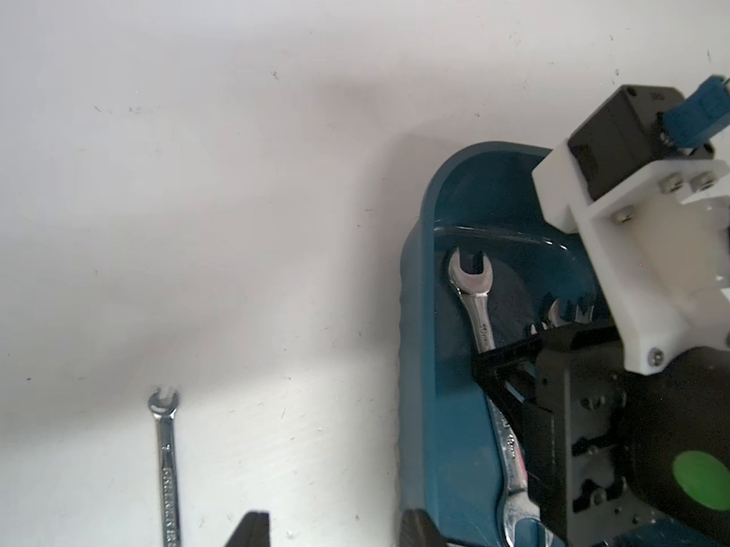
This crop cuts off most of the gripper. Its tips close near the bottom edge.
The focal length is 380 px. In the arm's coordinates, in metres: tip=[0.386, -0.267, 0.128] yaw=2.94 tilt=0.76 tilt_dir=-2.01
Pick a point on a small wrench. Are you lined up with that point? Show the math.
Small wrench: pixel (165, 400)
Spot straight below the gripper: (293, 470)
Gap right in the image ≈ -0.068 m
Gap up in the image ≈ 0.033 m
Image right, in the arm's axes = (cos(yaw), sin(yaw)) = (cos(2.94), sin(2.94)) = (-0.980, 0.200)
Image up, in the arm's axes = (-sin(yaw), cos(yaw)) = (-0.200, -0.980)
Move = gap right × image right + gap up × image up = -0.068 × (-0.980, 0.200) + 0.033 × (-0.200, -0.980) = (0.060, -0.046) m
New position = tip + move = (0.386, -0.267) + (0.060, -0.046) = (0.446, -0.313) m
Distance to move = √(0.060² + (-0.046)²) = 0.076 m
Lined up (within 0.02 m)? 0.076 ≥ 0.02, so no
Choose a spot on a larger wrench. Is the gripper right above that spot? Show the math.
Larger wrench: pixel (511, 508)
Spot straight below the gripper: (293, 470)
Gap right in the image ≈ 0.124 m
Gap up in the image ≈ -0.024 m
Image right, in the arm's axes = (cos(yaw), sin(yaw)) = (cos(2.94), sin(2.94)) = (-0.980, 0.200)
Image up, in the arm's axes = (-sin(yaw), cos(yaw)) = (-0.200, -0.980)
Move = gap right × image right + gap up × image up = 0.124 × (-0.980, 0.200) + (-0.024) × (-0.200, -0.980) = (-0.117, 0.048) m
New position = tip + move = (0.386, -0.267) + (-0.117, 0.048) = (0.269, -0.219) m
Distance to move = √((-0.117)² + 0.048²) = 0.126 m
Lined up (within 0.02 m)? 0.126 ≥ 0.02, so no
